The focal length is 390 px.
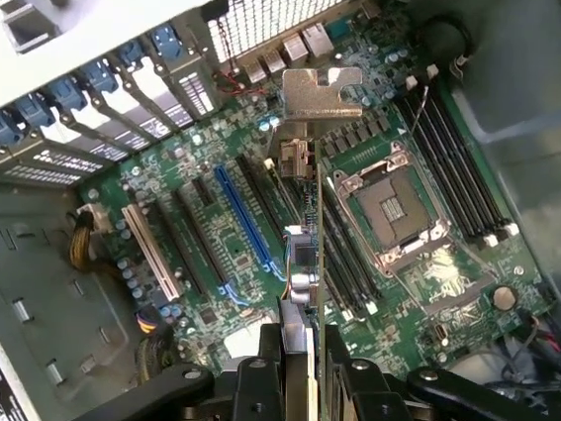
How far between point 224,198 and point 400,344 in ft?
0.641

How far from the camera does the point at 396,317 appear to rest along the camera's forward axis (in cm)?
33.3

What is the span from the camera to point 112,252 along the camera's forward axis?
327 mm

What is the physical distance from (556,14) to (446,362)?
0.264 metres

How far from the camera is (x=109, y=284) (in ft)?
1.017

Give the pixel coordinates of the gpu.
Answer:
(309, 244)

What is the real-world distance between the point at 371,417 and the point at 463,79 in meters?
0.313

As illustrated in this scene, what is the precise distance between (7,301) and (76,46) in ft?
0.444

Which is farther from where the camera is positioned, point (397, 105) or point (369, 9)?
point (397, 105)

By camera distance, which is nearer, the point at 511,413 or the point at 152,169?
the point at 511,413

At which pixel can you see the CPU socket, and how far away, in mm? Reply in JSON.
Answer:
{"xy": [391, 207], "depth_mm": 334}

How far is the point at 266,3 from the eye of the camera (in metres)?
0.241

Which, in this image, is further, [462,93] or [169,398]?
[462,93]

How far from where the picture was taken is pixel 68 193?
0.320m

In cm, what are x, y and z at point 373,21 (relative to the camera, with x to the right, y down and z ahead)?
(7.8, -16.0, 33.1)

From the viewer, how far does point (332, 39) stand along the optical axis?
1.085 feet

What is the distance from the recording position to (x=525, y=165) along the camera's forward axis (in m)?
0.297

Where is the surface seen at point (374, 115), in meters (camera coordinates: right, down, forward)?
(0.080, -0.081, 0.335)

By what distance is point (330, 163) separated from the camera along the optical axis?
334mm
